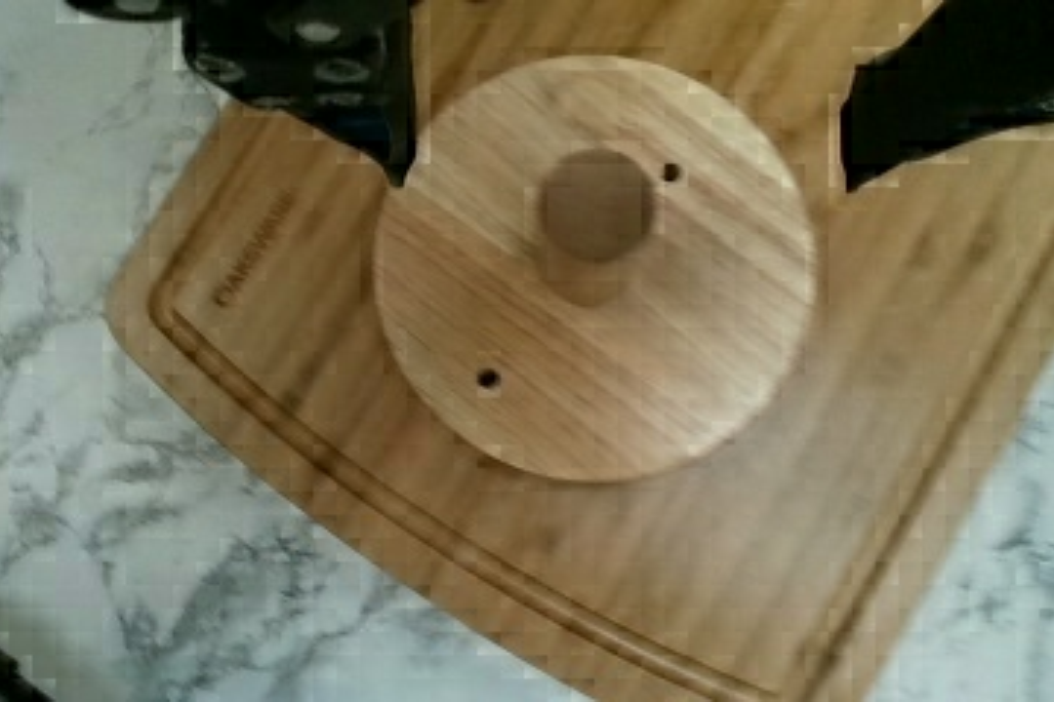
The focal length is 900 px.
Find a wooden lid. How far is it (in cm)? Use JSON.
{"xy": [595, 267], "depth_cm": 23.4}
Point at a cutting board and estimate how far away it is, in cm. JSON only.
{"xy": [715, 580], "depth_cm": 30.1}
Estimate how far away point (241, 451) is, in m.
0.325
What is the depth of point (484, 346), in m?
0.296
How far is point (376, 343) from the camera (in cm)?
32.4
